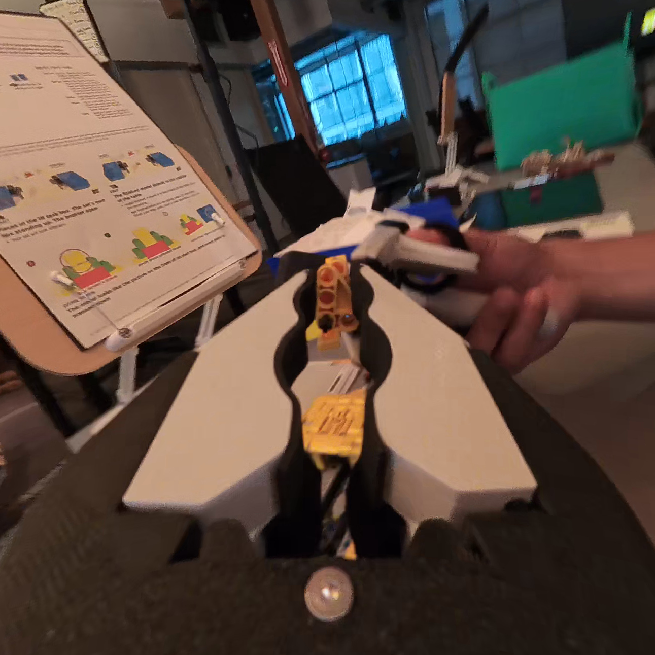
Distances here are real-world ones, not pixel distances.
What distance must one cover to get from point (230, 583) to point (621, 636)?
4.8cm

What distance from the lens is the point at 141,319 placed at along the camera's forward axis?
450 mm

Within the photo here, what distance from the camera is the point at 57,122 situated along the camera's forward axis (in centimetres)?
49.8

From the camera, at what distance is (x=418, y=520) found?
73mm

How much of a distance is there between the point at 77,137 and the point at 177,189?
0.127 meters

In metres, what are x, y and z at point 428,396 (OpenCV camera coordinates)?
(0.021, 0.014, 0.083)

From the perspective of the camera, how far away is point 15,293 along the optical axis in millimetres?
399

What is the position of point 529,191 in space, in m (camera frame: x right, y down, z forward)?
(0.509, -0.344, 0.994)

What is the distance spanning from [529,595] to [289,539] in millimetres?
245

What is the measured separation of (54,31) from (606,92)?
1.335 metres

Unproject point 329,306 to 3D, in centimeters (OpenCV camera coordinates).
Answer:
(0.1, -0.8, 14.0)

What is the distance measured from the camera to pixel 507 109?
4.174 feet

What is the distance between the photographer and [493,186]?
1210 mm

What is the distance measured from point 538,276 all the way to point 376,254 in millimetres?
158

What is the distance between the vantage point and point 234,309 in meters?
2.704

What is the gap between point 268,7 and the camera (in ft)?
12.960

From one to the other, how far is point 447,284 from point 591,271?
0.384ft

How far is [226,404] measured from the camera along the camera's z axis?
82 millimetres
